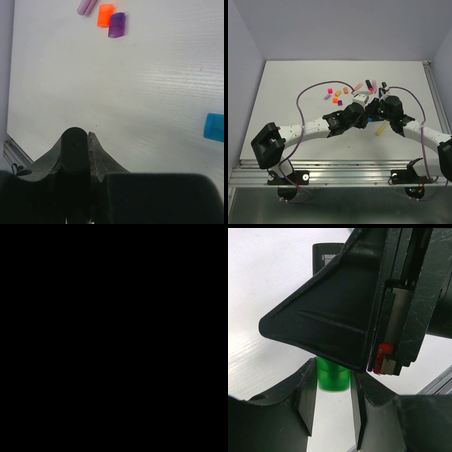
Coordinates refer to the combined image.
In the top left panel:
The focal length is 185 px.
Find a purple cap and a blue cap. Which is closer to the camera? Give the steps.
Purple cap: at (116, 24), depth: about 26.9 cm
Blue cap: at (220, 128), depth: about 16.9 cm
Depths: 16.9 < 26.9
Closer: blue cap
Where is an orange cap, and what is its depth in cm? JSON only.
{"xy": [104, 15], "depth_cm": 29.0}
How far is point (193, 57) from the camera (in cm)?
19.9
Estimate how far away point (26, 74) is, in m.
0.57
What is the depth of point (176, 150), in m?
0.21
